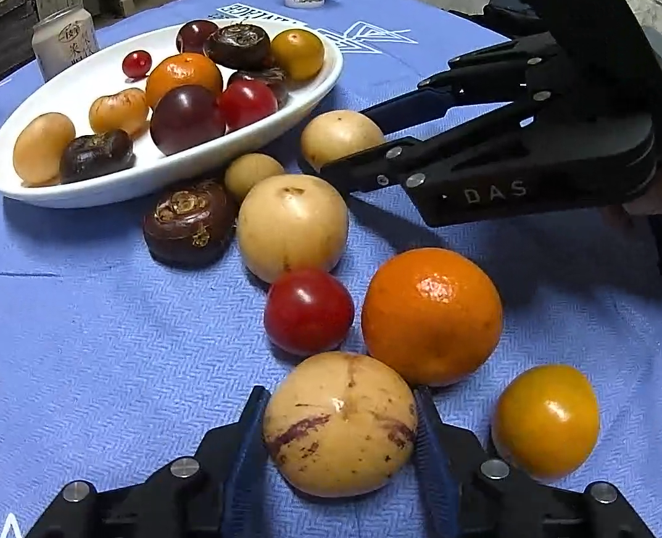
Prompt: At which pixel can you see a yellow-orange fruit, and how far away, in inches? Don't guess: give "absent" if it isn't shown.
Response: <545, 421>, 4 in

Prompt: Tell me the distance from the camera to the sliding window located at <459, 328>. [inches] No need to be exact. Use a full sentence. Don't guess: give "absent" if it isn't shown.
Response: absent

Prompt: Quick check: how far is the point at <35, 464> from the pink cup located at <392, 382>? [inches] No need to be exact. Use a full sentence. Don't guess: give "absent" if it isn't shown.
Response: absent

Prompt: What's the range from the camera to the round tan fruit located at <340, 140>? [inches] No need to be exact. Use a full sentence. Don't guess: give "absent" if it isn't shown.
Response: The round tan fruit located at <340, 140> appears at a camera distance of 7 in.

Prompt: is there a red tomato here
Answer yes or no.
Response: yes

